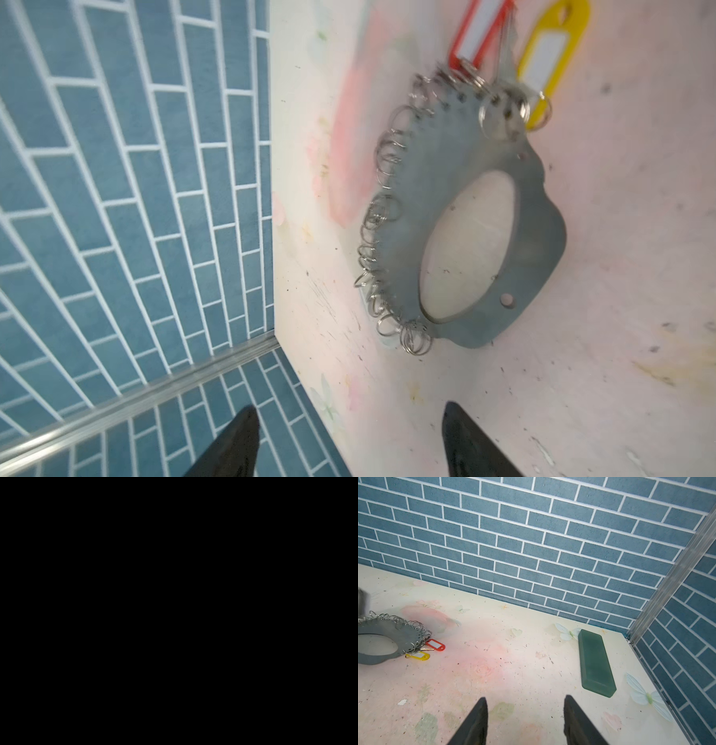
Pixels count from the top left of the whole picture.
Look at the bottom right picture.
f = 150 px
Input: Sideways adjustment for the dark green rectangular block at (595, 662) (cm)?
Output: right: 18.8 cm
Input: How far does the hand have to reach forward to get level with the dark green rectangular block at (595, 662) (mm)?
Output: 235 mm
